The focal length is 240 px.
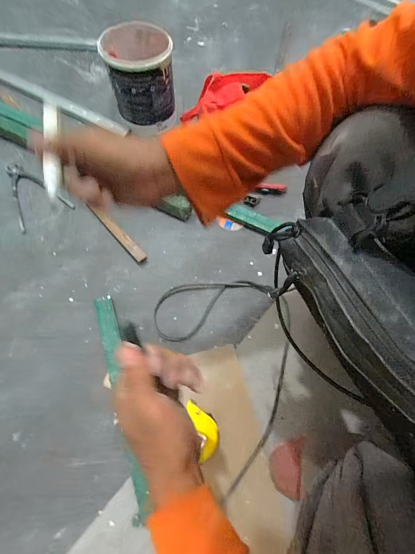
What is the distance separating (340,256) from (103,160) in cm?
23.0

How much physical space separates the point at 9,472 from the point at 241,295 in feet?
1.819

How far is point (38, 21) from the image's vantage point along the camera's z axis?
1.014 metres

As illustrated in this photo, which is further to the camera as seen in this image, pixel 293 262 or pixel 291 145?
pixel 291 145

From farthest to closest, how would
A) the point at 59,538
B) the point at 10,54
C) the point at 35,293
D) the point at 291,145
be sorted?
the point at 10,54 → the point at 35,293 → the point at 59,538 → the point at 291,145

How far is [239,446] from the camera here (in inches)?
18.07

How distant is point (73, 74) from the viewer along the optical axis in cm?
87.2

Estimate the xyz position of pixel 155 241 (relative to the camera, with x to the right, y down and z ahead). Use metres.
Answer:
(-0.129, -0.089, 0.611)

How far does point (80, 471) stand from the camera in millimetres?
445

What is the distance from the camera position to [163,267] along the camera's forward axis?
23.54 inches

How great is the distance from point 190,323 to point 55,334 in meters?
0.296

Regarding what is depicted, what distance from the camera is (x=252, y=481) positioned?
1.456ft

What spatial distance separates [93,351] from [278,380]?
1.308 feet

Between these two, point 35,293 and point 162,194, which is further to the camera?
point 35,293

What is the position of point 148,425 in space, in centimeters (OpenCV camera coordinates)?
(-4.6, 11.6, 19.0)

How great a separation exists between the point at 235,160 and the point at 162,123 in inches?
24.43

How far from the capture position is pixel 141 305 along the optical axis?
0.559 meters

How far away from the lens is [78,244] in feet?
2.002

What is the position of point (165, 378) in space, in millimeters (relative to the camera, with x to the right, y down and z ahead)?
(-38, 93, 224)

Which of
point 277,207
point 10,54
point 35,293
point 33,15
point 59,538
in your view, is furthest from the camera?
point 33,15

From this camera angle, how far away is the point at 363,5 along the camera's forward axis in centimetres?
107.2

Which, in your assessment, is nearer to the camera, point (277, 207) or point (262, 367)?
point (262, 367)

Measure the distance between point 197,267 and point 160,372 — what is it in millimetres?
395
